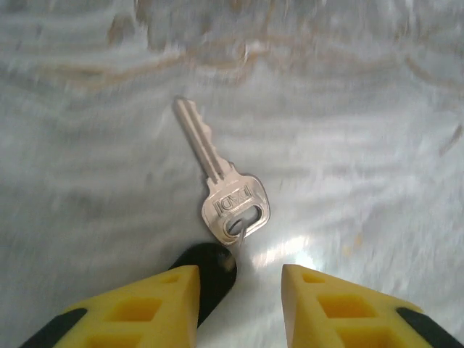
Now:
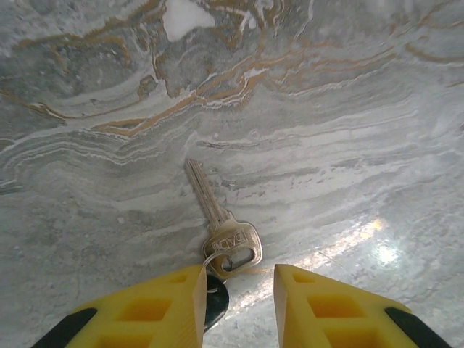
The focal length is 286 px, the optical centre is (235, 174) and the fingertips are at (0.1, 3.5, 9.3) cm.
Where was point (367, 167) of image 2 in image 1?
[357, 177]
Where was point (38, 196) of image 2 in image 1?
out of view
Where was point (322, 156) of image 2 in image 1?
[316, 157]
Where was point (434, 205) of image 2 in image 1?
[410, 227]
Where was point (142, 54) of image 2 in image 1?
out of view
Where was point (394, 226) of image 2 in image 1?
[373, 244]
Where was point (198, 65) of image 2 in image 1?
[192, 19]
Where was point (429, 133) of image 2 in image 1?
[414, 153]
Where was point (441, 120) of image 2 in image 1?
[425, 142]
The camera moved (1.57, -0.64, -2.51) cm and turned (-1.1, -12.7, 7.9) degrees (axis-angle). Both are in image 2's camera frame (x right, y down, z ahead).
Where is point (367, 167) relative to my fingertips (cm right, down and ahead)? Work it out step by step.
Same point in image 1: (357, 177)
Lens distortion: small
With the camera's turn undone = (357, 177) rotated by (1.1, 12.7, -7.9) degrees = (440, 148)
Disparity in x = 440 - 367 = 73 px
Pixels from centre = 440 - 235 = 205 px
Depth = (focal length × move right - pixels from centre × move ahead) / disparity = (286 × 1.57 - 205 × (-2.51)) / 73 = (449.02 - (-514.55)) / 73 = 963.57 / 73 = 13.2 cm
Right of the camera = (x - centre x) × depth / focal length = (367 - 235) × 13.2 / 286 = 6.1 cm
Down from the camera = (y - centre y) × depth / focal length = (167 - 174) × 13.2 / 286 = -0.3 cm
From the fingertips = (right, down, depth) - fingertips = (6.1, -0.3, 13.2) - (0.1, 3.5, 9.3) = (6.0, -3.8, 3.9) cm
Is that point where the fingertips would close? no
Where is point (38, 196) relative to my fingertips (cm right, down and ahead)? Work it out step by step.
Same point in image 1: out of view, so can't triangulate
Depth by eye ≈ 11.3 cm
Right of the camera = (x - centre x) × depth / focal length = (38 - 235) × 11.3 / 286 = -7.8 cm
Down from the camera = (y - centre y) × depth / focal length = (196 - 174) × 11.3 / 286 = 0.9 cm
From the fingertips = (right, down, depth) - fingertips = (-7.8, 0.9, 11.3) - (0.1, 3.5, 9.3) = (-7.9, -2.6, 2.0) cm
Is that point where the fingertips would close? no
